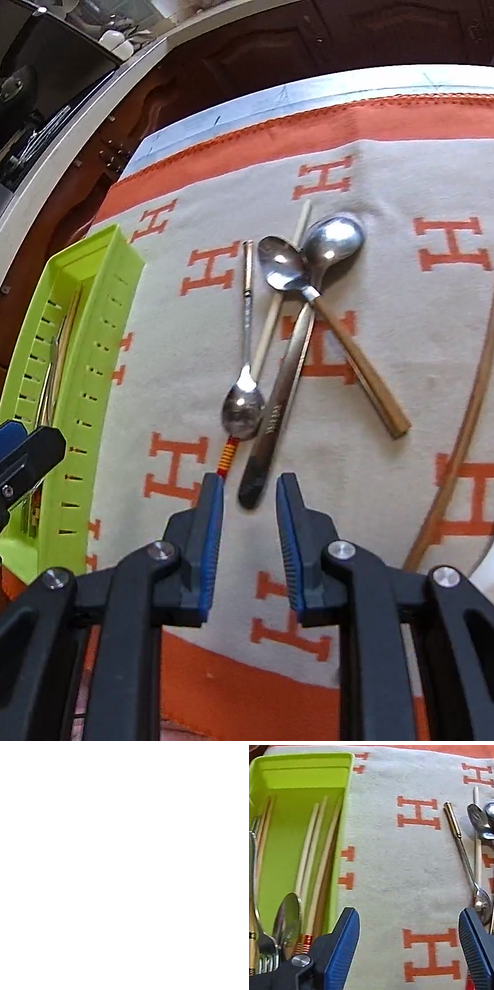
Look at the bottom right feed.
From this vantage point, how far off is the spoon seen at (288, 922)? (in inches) 7.2 inches
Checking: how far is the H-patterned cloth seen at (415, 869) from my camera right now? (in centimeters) 22.6 centimeters
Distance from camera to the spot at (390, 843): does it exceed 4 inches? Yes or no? Yes
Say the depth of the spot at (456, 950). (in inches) 7.4 inches
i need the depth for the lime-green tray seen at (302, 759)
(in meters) 0.243 meters
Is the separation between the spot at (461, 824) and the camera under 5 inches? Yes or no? No
